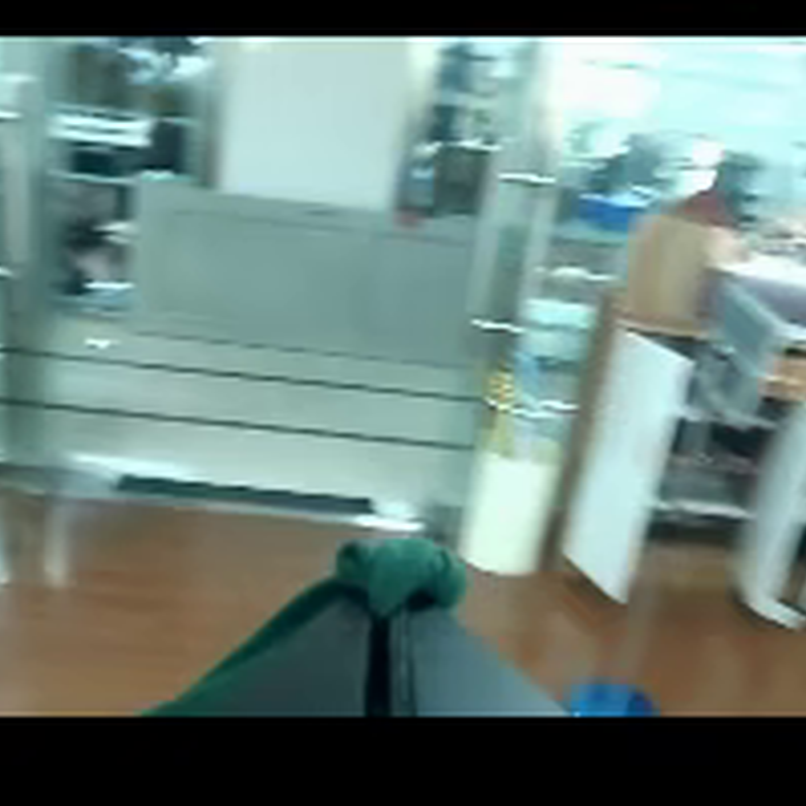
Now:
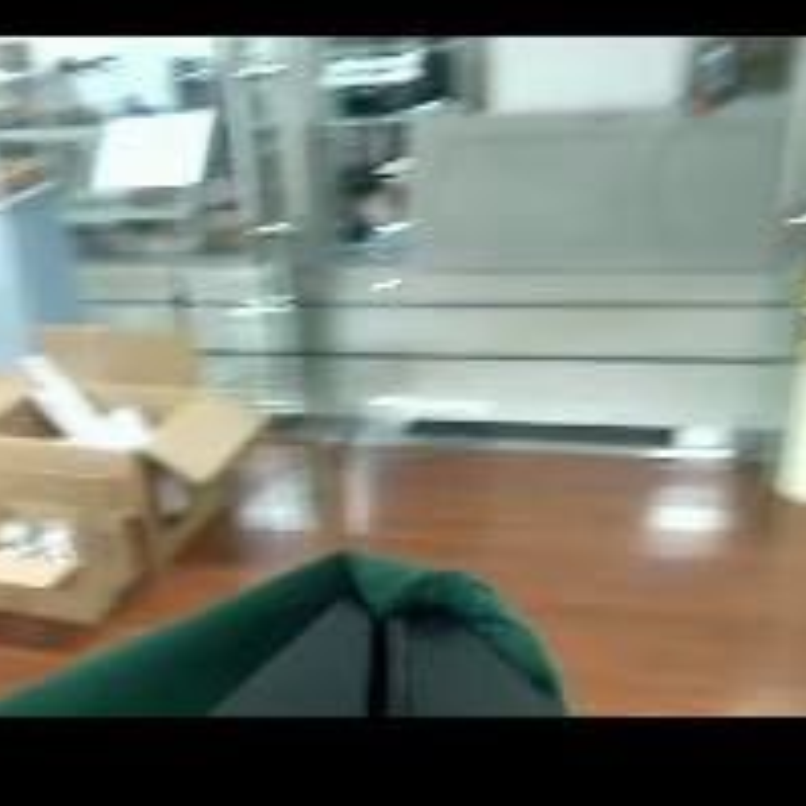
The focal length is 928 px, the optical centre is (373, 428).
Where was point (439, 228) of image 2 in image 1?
[163, 287]
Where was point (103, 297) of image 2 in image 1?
out of view
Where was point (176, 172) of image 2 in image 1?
out of view
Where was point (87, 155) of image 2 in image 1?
out of view
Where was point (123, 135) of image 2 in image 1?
out of view
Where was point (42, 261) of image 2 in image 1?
out of view
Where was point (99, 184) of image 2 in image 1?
out of view
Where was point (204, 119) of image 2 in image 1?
out of view
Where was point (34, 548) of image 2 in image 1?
out of view
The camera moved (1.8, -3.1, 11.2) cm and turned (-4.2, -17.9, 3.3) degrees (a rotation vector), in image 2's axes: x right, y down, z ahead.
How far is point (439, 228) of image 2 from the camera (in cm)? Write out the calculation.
Match in image 1: (163, 287)
Lens distortion: small
Corrected for the turn = (163, 287) rotated by (4.2, 17.9, -3.3) degrees = (446, 224)
Parallax in x = 446 - 439 = 7 px, too small to triangulate
Depth ≈ 121.0 cm
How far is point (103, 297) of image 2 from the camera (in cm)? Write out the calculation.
Match in image 1: out of view, so can't triangulate
Depth ≈ 134.6 cm
